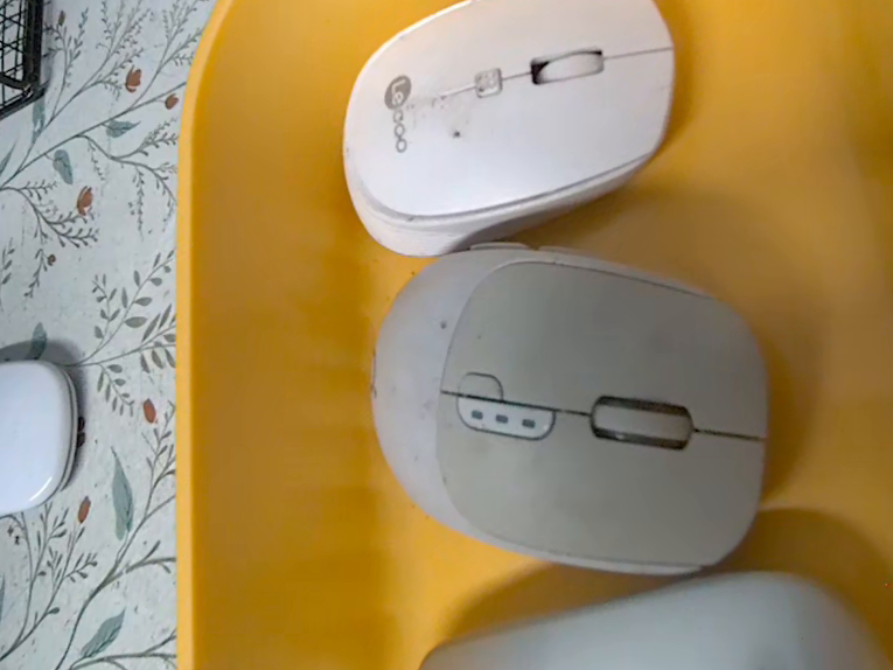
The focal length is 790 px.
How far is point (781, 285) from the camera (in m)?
0.176
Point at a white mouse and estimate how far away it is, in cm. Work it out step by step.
Position in the image: (511, 100)
Opposite edges: (345, 174), (672, 41)
Apparent size = √((672 - 345)² + (174 - 41)²) = 353 px
Physical size ≈ 9.0 cm
Distance = focal length × physical size / apparent size = 790 × 9.0 / 353 = 20.1 cm
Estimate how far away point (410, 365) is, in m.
0.183
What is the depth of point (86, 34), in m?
0.362
